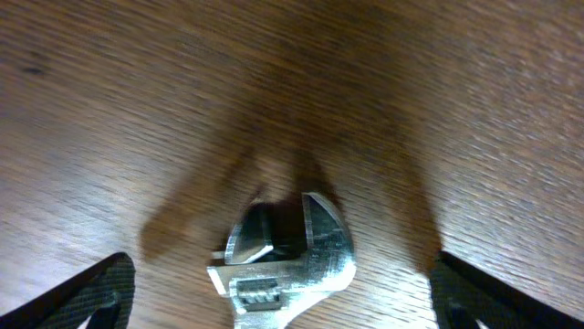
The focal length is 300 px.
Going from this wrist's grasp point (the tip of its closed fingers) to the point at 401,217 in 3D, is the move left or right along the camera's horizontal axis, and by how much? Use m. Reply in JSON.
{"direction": "right", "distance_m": 0.035}

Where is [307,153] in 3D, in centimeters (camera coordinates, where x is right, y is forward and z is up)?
(0.4, 8.6, 0.3)

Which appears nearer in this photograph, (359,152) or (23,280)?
(359,152)

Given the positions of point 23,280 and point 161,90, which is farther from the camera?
point 23,280

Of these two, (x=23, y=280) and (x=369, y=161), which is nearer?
(x=369, y=161)

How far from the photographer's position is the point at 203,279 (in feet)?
0.344

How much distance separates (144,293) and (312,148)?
0.083 metres

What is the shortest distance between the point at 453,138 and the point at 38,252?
0.469ft

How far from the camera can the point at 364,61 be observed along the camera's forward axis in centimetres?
7.7

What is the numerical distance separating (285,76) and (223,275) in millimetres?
61

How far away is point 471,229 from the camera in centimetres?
9.2

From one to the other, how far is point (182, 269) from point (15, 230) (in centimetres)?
5.9

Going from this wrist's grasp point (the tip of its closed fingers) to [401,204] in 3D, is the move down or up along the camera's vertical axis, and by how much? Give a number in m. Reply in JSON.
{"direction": "up", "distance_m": 0.022}

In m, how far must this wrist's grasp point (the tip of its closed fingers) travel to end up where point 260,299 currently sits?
0.013

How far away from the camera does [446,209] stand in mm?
90

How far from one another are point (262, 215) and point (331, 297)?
4.2 cm

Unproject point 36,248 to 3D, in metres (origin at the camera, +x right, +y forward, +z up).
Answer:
(-0.091, 0.104, -0.030)

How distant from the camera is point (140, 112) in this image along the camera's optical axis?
85 millimetres

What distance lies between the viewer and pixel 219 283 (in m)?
0.090

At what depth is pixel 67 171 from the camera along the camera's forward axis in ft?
0.305

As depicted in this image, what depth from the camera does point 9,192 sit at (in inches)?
3.82

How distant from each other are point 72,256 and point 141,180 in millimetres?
44

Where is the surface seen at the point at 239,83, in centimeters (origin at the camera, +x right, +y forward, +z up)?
(-1.5, 8.1, 2.2)

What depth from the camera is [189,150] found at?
88 mm

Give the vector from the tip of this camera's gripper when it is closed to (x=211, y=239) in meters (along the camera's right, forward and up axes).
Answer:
(-0.026, 0.003, 0.009)
